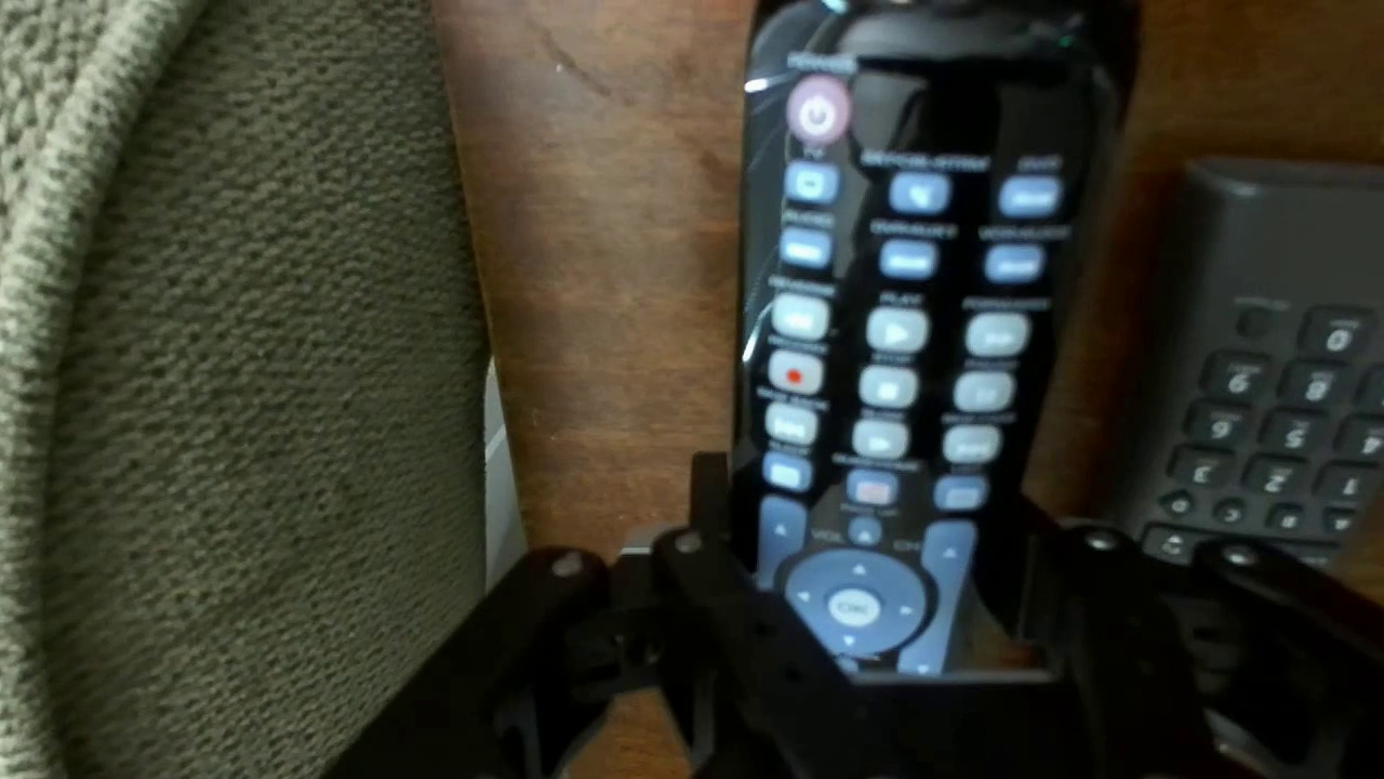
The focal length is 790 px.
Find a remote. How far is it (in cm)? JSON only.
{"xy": [934, 109], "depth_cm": 10.1}
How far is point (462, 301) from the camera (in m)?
0.198
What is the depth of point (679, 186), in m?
0.171
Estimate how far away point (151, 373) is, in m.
0.122
